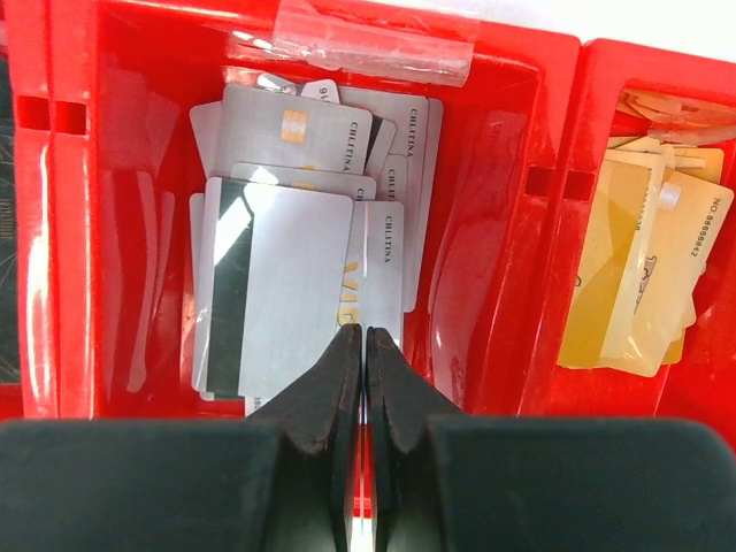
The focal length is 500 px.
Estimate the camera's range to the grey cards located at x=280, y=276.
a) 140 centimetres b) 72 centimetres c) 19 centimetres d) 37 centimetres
c)
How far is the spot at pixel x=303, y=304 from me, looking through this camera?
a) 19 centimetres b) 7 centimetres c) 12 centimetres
a)
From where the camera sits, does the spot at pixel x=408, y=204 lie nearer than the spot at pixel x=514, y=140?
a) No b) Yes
a)
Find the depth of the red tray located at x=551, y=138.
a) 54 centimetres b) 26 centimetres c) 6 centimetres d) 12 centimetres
d)
